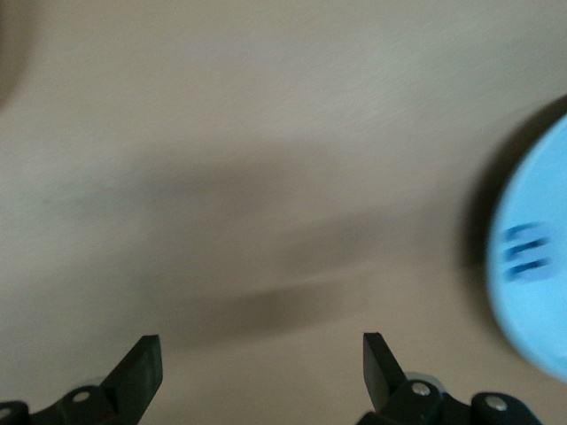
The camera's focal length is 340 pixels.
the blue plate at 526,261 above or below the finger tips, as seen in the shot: above
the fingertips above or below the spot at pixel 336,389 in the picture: above
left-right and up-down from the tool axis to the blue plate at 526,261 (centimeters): 16.4 to the right and 2.3 up
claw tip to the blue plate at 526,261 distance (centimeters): 17.4
